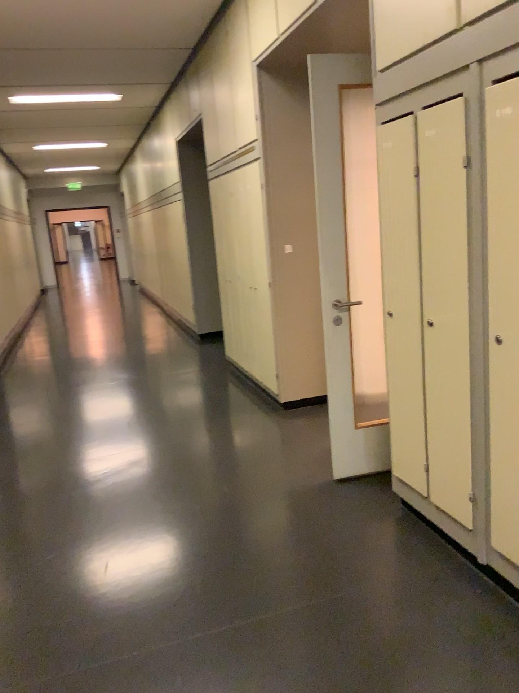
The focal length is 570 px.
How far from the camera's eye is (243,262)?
445 cm

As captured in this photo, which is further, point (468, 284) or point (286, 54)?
point (286, 54)

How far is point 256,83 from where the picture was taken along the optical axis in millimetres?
3779

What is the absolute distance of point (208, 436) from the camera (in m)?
3.95

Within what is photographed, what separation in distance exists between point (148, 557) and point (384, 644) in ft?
3.59

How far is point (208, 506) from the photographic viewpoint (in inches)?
117

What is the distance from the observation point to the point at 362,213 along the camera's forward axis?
3.13 m

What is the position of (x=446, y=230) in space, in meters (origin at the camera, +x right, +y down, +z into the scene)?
(0.69, -0.40, 2.10)

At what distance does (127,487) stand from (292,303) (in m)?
1.77

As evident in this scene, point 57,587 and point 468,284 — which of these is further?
point 57,587

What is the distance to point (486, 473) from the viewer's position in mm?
2092

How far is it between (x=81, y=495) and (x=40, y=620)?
103cm

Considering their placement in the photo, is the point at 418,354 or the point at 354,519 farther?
the point at 354,519

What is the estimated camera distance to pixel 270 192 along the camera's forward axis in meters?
4.00

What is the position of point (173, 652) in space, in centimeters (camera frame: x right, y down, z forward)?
(-29, 107, 196)

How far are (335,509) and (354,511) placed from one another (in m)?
0.10

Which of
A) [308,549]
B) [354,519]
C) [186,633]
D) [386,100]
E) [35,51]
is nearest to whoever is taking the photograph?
[186,633]

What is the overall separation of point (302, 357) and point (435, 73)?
2578mm

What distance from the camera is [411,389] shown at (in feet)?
7.93

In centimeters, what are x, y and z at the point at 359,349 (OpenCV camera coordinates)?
(52, 5, 292)

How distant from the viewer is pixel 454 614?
204 centimetres

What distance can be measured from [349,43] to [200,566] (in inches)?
116

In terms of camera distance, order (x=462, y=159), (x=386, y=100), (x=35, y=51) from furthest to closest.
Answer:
1. (x=35, y=51)
2. (x=386, y=100)
3. (x=462, y=159)
